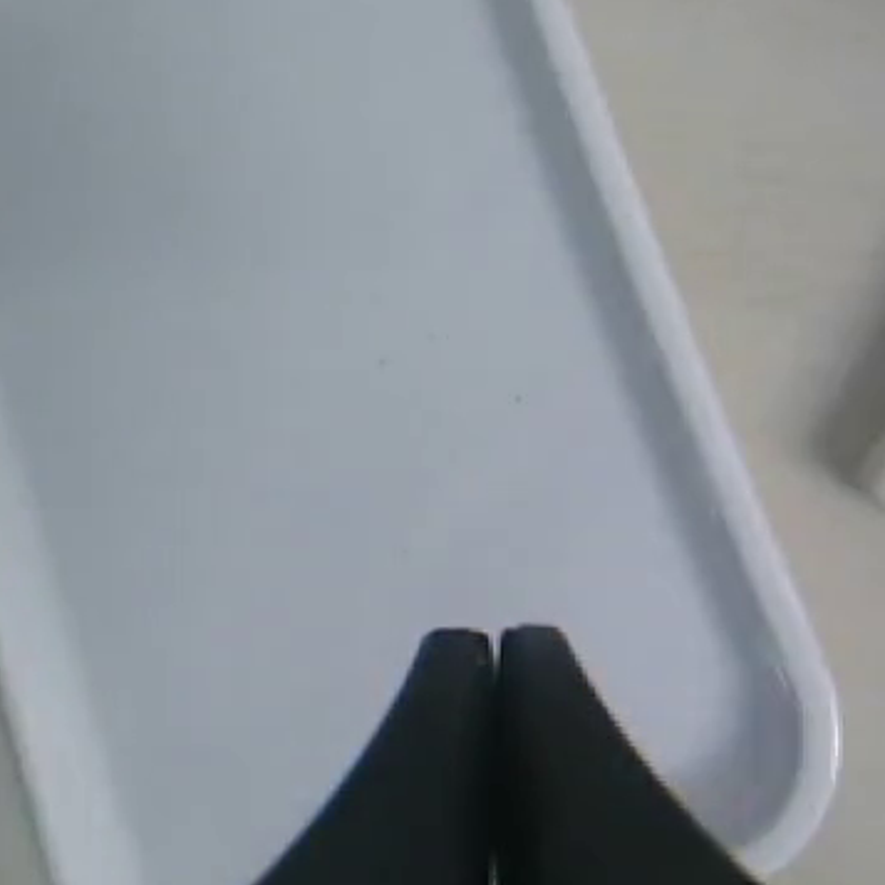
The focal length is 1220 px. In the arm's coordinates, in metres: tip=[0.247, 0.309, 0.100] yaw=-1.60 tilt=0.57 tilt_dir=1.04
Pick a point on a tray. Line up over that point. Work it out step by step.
Tray: pixel (308, 368)
Spot straight below the gripper: (789, 521)
Gap right in the picture ≈ -0.108 m
Gap up in the picture ≈ 0.021 m
Picture right, in the arm's axes = (cos(yaw), sin(yaw)) = (cos(-1.60), sin(-1.60)) = (-0.029, -1.000)
Picture up, in the arm's axes = (-sin(yaw), cos(yaw)) = (1.000, -0.029)
Move = gap right · picture right + gap up · picture up = -0.108 · (-0.029, -1.000) + 0.021 · (1.000, -0.029) = (0.024, 0.107) m
New position = tip + move = (0.247, 0.309) + (0.024, 0.107) = (0.271, 0.416) m
Distance to move = √(0.024² + 0.107²) = 0.110 m
Lined up to begin with (within 0.02 m)? 0.110 ≥ 0.02, so no
